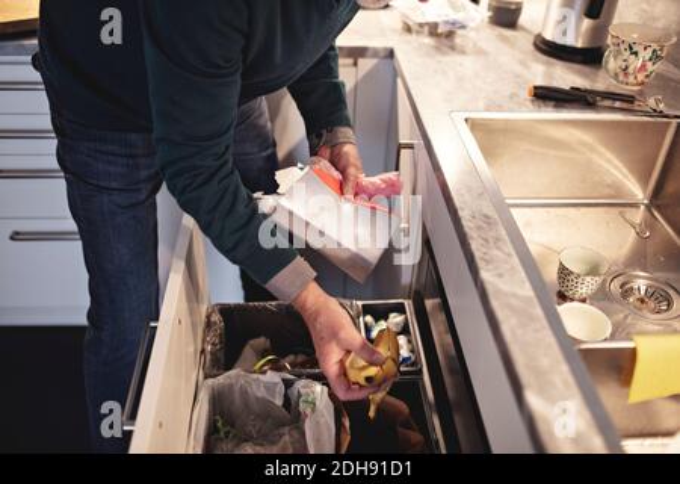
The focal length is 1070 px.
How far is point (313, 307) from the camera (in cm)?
163.7
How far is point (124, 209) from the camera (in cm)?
184.3
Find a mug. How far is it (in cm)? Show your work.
Pixel: (635, 53)
Opposite edges: (609, 74), (667, 31)
Span in the image = √((667 − 609)² + (74 − 31)²) = 72 px
Actual span ≈ 13.1 cm
Depth = focal length × actual span / span in the image = 1070 × 13.1 / 72 = 194.7 cm
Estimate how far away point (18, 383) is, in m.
2.430
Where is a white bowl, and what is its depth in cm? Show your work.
Pixel: (585, 322)
Opposite edges: (558, 309), (611, 333)
Span in the image = √((611 − 558)² + (333 − 309)²) = 58 px
Actual span ≈ 8.8 cm
Depth = focal length × actual span / span in the image = 1070 × 8.8 / 58 = 162.3 cm
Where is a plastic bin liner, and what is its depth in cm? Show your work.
Pixel: (263, 416)
Opposite edges: (194, 415), (334, 416)
Span in the image = √((334 − 194)² + (416 − 415)²) = 140 px
Actual span ≈ 22.4 cm
Depth = focal length × actual span / span in the image = 1070 × 22.4 / 140 = 171.2 cm
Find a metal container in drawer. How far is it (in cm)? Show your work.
Pixel: (259, 330)
Opposite edges: (204, 338), (357, 319)
Span in the image = √((357 − 204)² + (338 − 319)²) = 154 px
Actual span ≈ 28.0 cm
Depth = focal length × actual span / span in the image = 1070 × 28.0 / 154 = 194.5 cm
